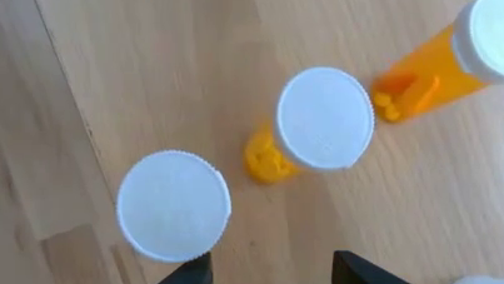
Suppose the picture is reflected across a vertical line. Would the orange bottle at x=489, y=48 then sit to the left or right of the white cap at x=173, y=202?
left

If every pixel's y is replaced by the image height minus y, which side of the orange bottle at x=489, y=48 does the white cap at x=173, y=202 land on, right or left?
left

